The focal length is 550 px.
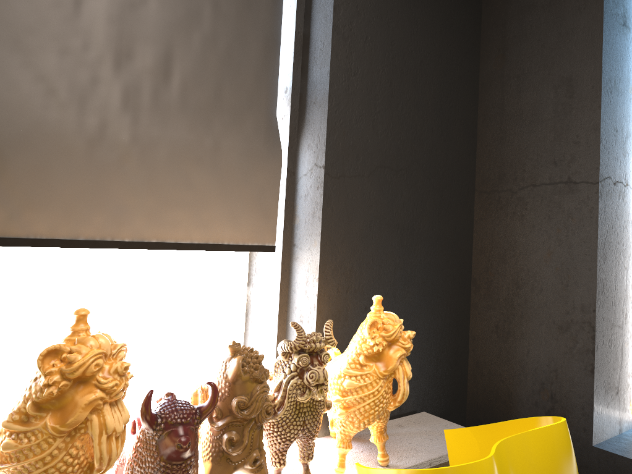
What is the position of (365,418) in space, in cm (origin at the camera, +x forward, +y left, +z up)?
(200, -17, -64)

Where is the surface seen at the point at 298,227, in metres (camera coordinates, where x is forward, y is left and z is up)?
(2.52, 0.08, 0.05)

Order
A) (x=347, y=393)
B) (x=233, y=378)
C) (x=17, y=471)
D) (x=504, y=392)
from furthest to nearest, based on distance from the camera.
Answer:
(x=504, y=392) > (x=347, y=393) > (x=233, y=378) > (x=17, y=471)

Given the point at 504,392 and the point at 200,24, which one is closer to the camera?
the point at 200,24

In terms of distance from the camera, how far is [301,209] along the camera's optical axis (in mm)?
2508

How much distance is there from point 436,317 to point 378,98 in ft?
3.88

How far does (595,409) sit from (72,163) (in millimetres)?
2484

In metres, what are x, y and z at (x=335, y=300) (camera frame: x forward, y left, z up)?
(2.46, -0.09, -0.28)

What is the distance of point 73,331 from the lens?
1393mm

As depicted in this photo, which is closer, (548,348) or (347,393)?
(347,393)

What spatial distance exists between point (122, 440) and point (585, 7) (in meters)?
2.71

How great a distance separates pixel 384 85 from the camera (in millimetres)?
2600

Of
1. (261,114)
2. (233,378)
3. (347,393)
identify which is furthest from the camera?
(261,114)

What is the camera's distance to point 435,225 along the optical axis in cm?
288

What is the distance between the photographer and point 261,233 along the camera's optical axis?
2.46 m

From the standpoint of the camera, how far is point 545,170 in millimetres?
2762

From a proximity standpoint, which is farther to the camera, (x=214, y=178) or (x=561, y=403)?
(x=561, y=403)

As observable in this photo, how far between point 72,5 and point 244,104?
2.52ft

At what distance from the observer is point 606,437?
8.72 ft

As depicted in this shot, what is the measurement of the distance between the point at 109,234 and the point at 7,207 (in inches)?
13.7

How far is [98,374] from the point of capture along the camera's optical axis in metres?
1.35

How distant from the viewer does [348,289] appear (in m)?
2.51

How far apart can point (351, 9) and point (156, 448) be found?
196 centimetres
